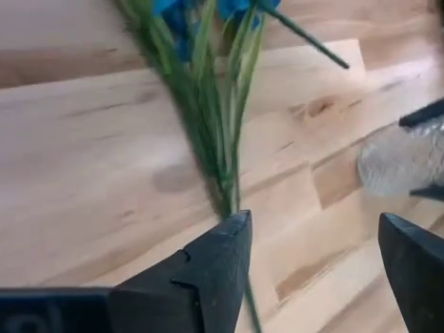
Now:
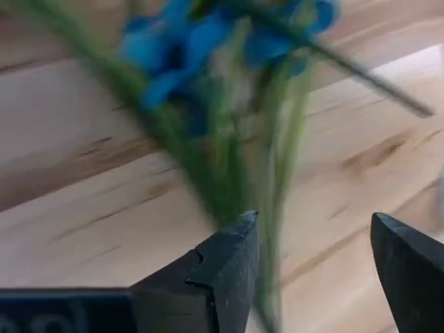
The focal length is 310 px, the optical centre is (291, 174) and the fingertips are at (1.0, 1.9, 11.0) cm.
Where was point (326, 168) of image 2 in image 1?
[275, 109]
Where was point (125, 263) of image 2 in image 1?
[118, 149]
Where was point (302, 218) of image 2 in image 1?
[257, 144]
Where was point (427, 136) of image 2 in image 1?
[350, 104]
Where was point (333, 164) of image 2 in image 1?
[280, 107]
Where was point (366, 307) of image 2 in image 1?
[310, 234]
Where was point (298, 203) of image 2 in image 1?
[253, 130]
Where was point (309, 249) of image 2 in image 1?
[262, 172]
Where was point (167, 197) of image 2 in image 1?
[155, 103]
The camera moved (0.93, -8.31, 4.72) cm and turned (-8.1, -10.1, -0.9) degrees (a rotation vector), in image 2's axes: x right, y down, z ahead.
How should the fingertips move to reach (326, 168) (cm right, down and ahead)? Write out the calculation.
Same point in image 1: (275, 109)
Lens distortion: small
With the camera's turn undone = (275, 109) rotated by (8.1, 10.1, 0.9) degrees = (332, 61)
Disparity in y = 61 - 168 = -107 px
Pixels from centre = 61 - 174 = -113 px
Depth = (focal length × move down - pixels from centre × move ahead) / disparity = (310 × (-8.31) - (-113) × 4.72) / (-107) = (-2576.1 - (-533.36)) / (-107) = -2042.74 / (-107) = 19.1 cm
Right of the camera = (x - centre x) × depth / focal length = (326 - 291) × 19.1 / 310 = 2.2 cm
Down from the camera = (y - centre y) × depth / focal length = (168 - 174) × 19.1 / 310 = -0.4 cm
Offset = (right, down, depth) - fingertips = (2.2, -0.4, 19.1) - (1.0, 1.9, 11.0) = (1.2, -2.3, 8.1) cm
Between the fingers? no
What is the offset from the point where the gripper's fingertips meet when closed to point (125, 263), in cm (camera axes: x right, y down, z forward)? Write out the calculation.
Same point in image 1: (118, 149)
Lens distortion: small
With the camera's turn undone = (118, 149) rotated by (8.1, 10.1, 0.9) degrees = (182, 106)
Disparity in y = 106 - 263 = -157 px
Pixels from centre = 106 - 174 = -68 px
Depth = (focal length × move down - pixels from centre × move ahead) / disparity = (310 × (-8.31) - (-68) × 4.72) / (-157) = (-2576.1 - (-320.96)) / (-157) = -2255.14 / (-157) = 14.4 cm
Right of the camera = (x - centre x) × depth / focal length = (125 - 291) × 14.4 / 310 = -7.7 cm
Down from the camera = (y - centre y) × depth / focal length = (263 - 174) × 14.4 / 310 = 4.1 cm
Offset = (right, down, depth) - fingertips = (-7.7, 4.1, 14.4) - (1.0, 1.9, 11.0) = (-8.7, 2.2, 3.4) cm
Between the fingers? no
